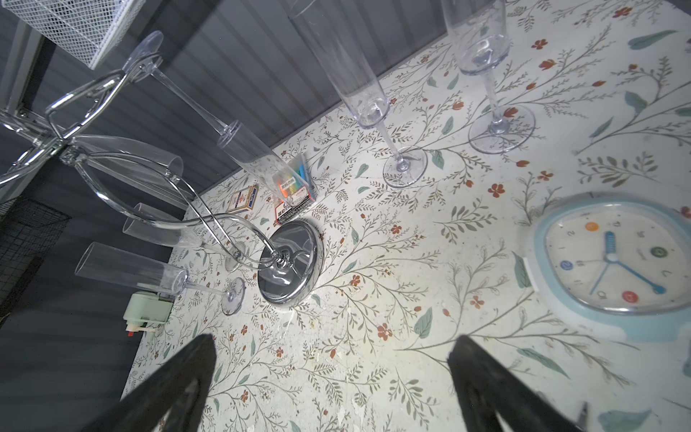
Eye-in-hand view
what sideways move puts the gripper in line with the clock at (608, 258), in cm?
right by 21.6
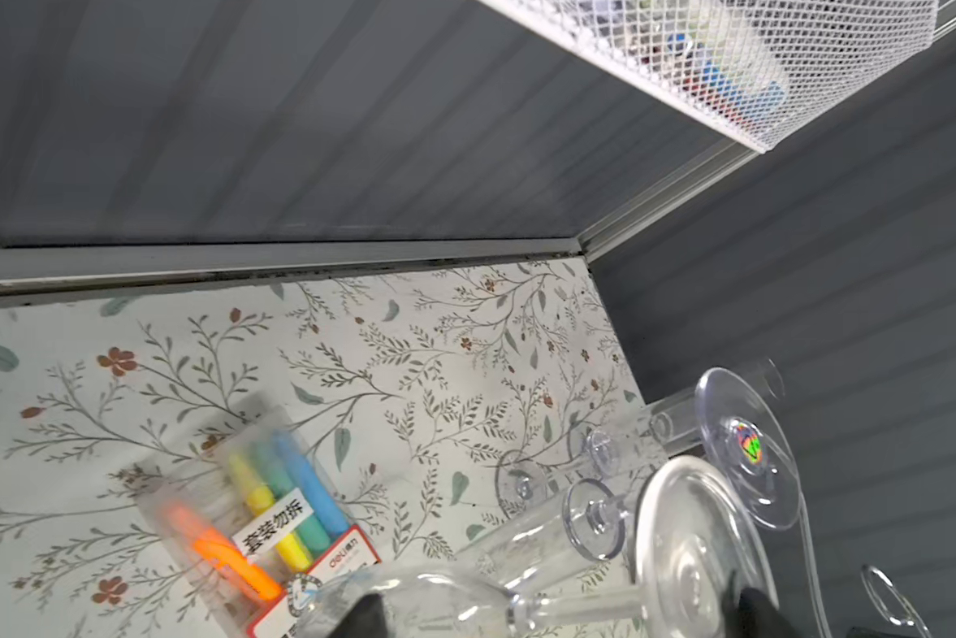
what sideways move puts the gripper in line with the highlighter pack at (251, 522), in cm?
left by 19.5
